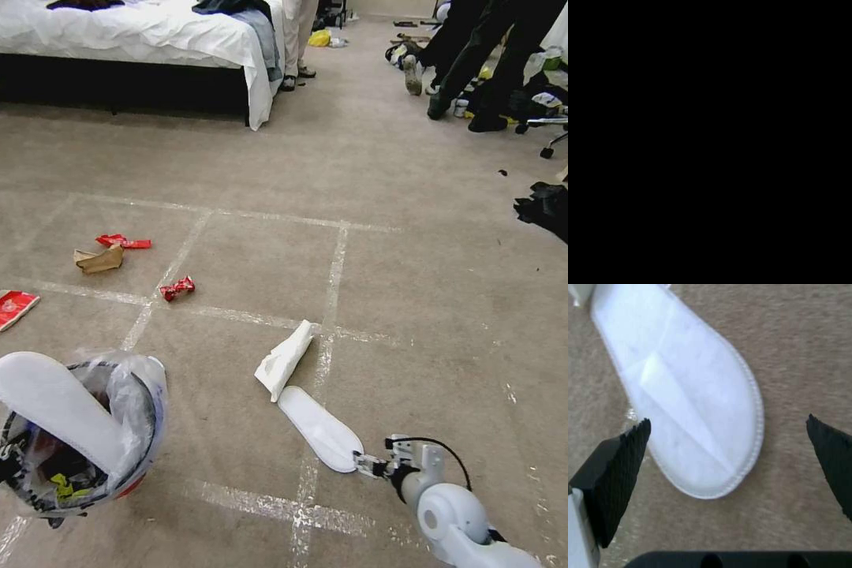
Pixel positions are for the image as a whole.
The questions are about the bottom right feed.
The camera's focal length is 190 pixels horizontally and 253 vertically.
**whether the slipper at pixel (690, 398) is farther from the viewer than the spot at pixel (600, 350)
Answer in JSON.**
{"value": false}

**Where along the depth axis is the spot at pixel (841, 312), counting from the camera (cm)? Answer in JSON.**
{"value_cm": 16.1}

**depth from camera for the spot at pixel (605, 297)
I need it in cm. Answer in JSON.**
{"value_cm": 24.1}

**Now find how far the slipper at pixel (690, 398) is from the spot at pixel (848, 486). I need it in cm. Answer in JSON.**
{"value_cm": 12.9}

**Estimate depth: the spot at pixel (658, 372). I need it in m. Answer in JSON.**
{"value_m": 0.195}

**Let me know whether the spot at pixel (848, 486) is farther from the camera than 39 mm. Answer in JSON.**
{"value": true}

